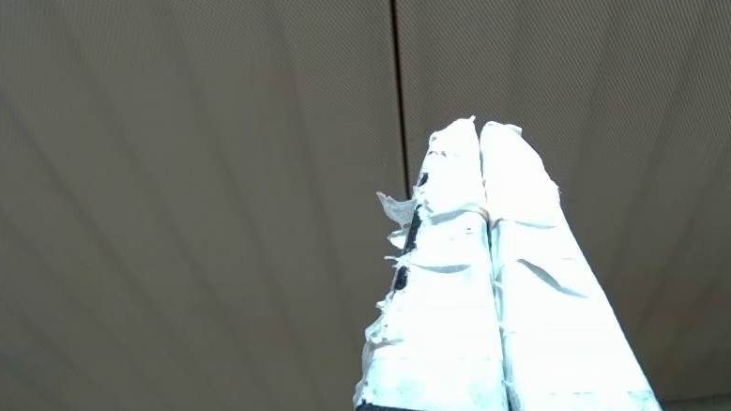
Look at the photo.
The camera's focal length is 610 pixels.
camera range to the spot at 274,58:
482 mm
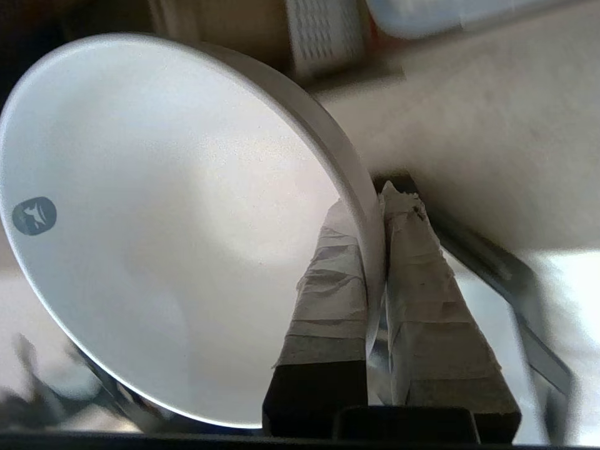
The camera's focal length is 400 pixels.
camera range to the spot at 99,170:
137 mm
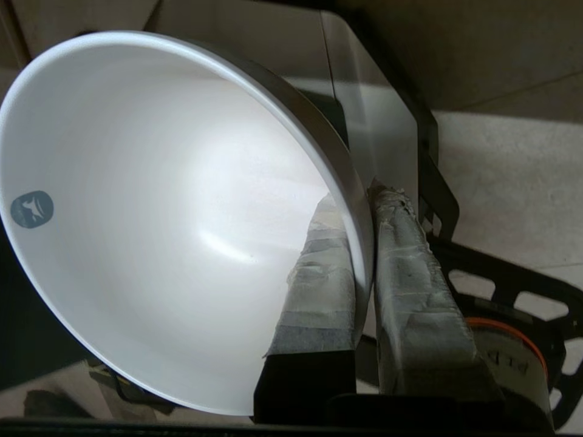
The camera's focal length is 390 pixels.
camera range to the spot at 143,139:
140 mm
